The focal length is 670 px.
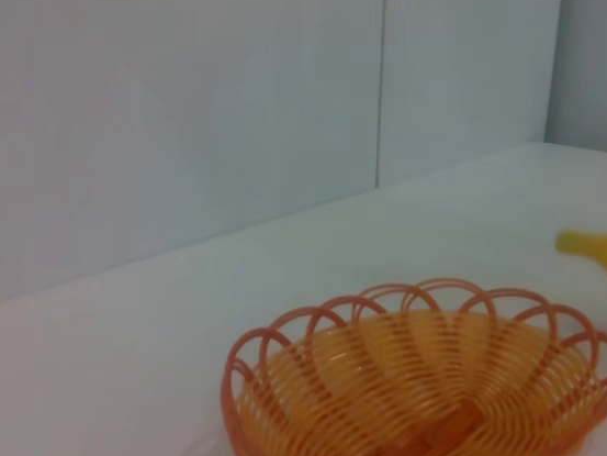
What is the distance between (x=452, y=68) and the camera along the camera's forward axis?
2.318 ft

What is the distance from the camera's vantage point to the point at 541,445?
10.69 inches

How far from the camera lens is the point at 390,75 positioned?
0.64 m

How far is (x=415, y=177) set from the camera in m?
0.72

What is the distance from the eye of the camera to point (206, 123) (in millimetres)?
498

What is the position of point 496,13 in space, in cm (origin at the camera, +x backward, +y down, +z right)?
(-73.6, -23.2, 21.0)

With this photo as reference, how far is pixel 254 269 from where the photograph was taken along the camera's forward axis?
18.85 inches

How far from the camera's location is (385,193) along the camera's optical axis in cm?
66.2

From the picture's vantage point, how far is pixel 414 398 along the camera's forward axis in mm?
307

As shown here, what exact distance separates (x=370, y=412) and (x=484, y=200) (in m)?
0.39

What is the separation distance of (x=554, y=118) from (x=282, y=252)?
0.54 meters

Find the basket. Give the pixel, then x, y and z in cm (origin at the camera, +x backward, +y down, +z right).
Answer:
[425,404], at (-30.5, 8.1, 5.6)

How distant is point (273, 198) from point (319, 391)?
0.962 feet

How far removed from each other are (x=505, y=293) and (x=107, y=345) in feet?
0.80

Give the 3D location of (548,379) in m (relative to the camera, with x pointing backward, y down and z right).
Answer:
(-0.300, 0.068, 0.110)

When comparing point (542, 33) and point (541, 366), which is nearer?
point (541, 366)

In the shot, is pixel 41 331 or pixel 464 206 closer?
pixel 41 331

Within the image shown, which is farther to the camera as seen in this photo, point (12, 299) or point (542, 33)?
point (542, 33)
